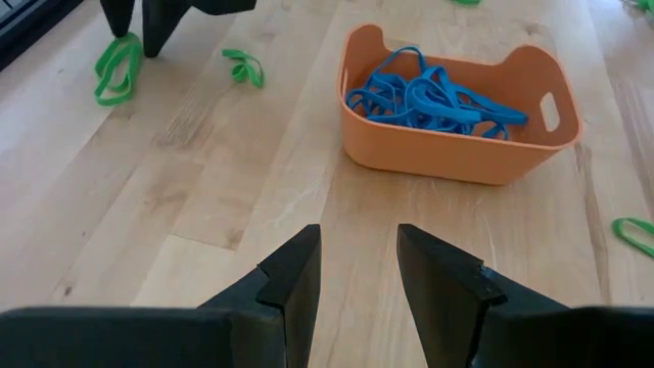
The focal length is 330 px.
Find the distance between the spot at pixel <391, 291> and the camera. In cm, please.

20.4 cm

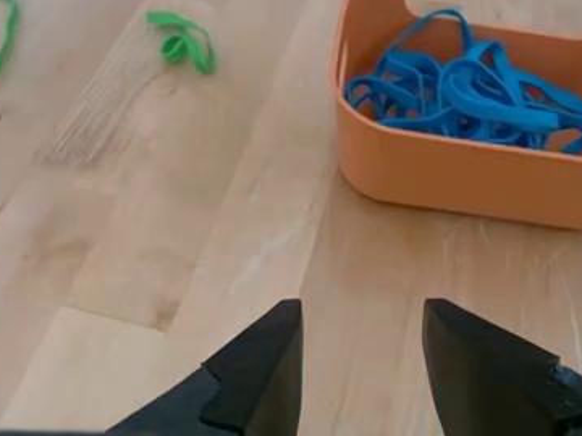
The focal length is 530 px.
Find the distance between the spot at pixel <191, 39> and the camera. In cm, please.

30.1 cm

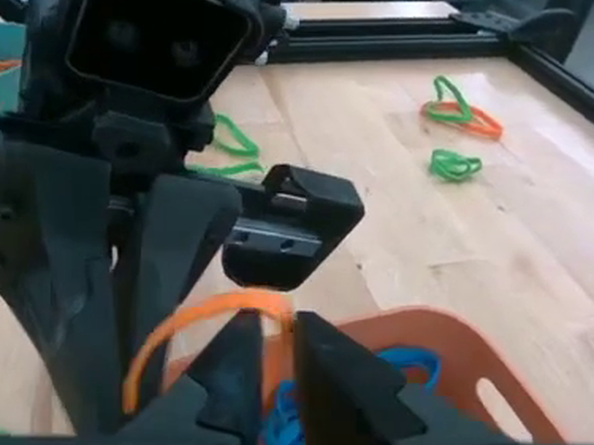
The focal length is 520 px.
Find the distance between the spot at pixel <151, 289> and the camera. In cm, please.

13.2 cm

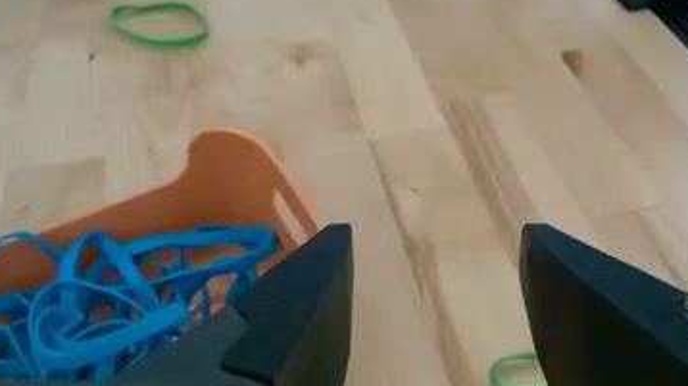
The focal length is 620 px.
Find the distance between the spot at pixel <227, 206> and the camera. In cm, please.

28.4 cm

